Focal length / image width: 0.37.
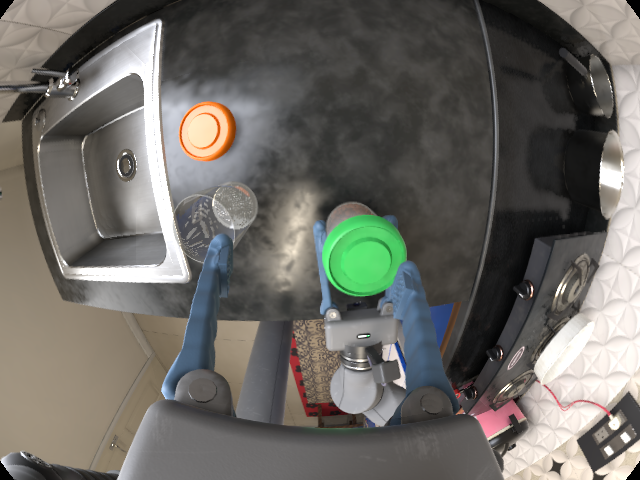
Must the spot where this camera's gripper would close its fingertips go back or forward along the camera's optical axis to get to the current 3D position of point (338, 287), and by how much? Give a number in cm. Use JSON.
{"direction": "forward", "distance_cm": 7.0}

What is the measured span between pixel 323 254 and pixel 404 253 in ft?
0.28

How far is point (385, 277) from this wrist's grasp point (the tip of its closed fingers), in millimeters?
104

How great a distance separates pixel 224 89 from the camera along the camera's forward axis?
10.77 inches

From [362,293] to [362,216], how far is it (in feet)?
0.28

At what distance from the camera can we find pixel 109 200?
1.604 feet

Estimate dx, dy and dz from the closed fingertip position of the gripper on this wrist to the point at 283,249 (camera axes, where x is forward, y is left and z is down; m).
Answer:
(0.192, 0.055, -0.005)

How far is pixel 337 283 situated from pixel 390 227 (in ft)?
0.26

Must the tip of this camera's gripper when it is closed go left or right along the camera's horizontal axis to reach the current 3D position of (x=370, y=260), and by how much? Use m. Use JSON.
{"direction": "right", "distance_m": 0.054}

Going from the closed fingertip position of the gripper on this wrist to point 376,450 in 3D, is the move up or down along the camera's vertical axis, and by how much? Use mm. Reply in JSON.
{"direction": "down", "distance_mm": 31}

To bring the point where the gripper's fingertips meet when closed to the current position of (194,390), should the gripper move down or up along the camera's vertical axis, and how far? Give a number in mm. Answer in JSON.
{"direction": "down", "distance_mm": 26}

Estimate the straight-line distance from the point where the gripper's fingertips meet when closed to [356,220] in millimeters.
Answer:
75

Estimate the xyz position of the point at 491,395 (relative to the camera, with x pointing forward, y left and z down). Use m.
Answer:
(0.447, -0.502, 0.456)

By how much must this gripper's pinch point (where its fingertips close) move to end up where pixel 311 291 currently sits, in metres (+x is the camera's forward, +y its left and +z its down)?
(0.222, 0.011, 0.069)

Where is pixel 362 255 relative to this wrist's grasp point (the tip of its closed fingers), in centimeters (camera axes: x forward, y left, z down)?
(5.4, -4.5, -0.4)

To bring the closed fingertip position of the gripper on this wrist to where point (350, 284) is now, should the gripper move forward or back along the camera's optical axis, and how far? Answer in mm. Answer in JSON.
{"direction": "forward", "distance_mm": 72}

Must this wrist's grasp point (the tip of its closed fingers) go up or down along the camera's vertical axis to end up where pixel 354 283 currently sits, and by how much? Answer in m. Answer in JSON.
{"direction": "down", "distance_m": 0.027}

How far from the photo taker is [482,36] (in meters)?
0.23

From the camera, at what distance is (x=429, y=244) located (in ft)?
1.21

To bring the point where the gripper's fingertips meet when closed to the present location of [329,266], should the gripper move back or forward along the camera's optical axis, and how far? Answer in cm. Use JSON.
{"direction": "forward", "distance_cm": 6.1}
